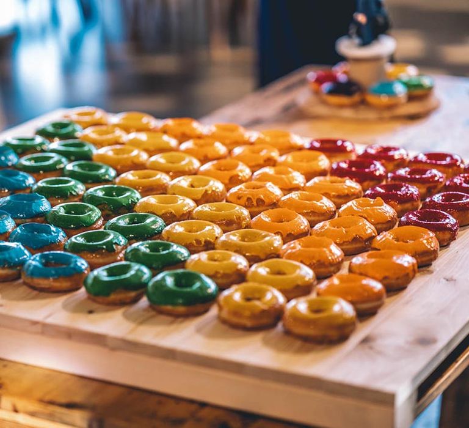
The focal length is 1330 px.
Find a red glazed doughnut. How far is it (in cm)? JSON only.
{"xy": [433, 224], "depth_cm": 195.0}
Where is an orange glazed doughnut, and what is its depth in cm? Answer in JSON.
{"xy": [386, 268], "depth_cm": 179.6}
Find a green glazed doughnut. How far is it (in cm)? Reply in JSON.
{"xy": [157, 254], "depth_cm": 183.4}
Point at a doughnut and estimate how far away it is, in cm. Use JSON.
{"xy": [320, 319], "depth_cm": 165.5}
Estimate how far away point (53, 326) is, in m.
1.711
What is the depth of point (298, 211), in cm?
201.3
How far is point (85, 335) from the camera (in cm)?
169.4
